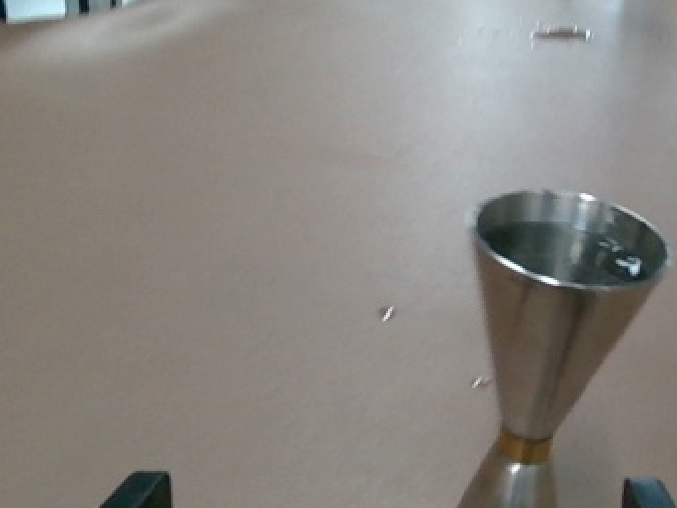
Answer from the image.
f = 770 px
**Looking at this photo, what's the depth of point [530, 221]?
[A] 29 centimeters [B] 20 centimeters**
[B] 20 centimeters

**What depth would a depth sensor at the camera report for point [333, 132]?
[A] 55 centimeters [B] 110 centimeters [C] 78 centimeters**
[A] 55 centimeters

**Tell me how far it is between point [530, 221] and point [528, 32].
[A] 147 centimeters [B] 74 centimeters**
[B] 74 centimeters

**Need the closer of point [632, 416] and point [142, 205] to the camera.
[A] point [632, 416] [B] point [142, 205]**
[A] point [632, 416]

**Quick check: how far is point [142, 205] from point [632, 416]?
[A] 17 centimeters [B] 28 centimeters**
[B] 28 centimeters

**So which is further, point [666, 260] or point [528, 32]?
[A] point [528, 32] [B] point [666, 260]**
[A] point [528, 32]

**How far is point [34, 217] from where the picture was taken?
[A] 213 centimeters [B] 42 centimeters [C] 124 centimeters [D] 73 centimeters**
[B] 42 centimeters

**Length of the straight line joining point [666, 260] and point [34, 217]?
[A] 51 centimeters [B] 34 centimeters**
[B] 34 centimeters

